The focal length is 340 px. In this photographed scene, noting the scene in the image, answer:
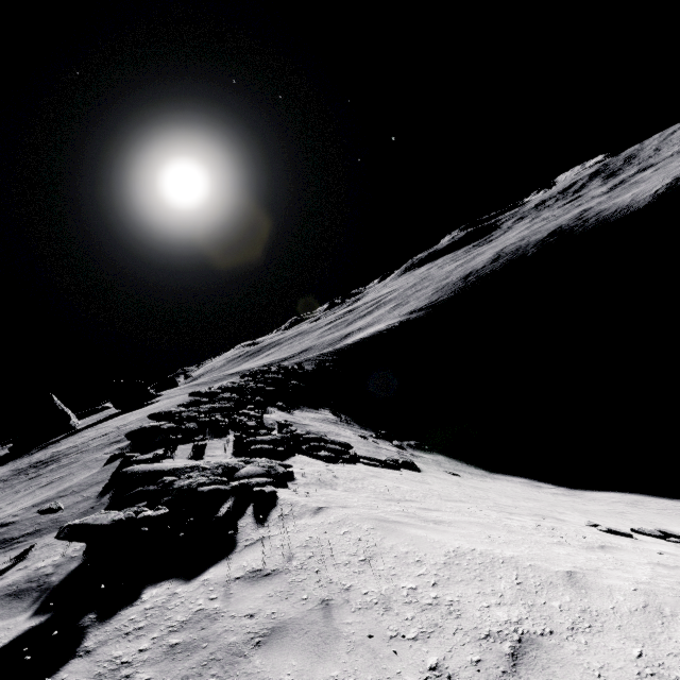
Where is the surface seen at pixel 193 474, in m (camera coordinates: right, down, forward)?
(-3.49, 3.21, 8.12)

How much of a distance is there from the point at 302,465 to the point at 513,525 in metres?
7.05

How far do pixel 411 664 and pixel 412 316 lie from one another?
6565 centimetres

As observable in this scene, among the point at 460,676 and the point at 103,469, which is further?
the point at 103,469

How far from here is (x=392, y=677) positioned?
316 cm

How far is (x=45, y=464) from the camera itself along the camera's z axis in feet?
73.0

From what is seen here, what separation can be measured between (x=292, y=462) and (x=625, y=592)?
10.2m

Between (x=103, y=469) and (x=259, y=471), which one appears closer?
(x=259, y=471)

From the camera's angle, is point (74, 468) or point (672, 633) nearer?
point (672, 633)

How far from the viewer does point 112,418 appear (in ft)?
162

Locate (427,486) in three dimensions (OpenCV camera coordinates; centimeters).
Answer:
(324, 540, 1258)

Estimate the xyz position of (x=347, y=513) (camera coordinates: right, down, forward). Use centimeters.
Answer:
(15, 332, 649)

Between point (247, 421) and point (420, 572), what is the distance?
1493cm

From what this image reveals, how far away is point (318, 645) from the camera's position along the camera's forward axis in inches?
141

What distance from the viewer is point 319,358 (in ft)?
155

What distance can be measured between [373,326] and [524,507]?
66.9m

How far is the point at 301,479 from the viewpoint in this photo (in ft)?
32.9

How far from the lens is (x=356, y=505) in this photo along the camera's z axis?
755 cm

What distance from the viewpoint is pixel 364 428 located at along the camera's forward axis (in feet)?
83.8

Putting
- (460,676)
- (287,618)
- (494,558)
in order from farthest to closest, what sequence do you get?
(494,558)
(287,618)
(460,676)

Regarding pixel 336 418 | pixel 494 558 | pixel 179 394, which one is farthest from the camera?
pixel 179 394

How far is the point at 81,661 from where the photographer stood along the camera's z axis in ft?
12.2

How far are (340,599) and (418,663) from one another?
1216 millimetres
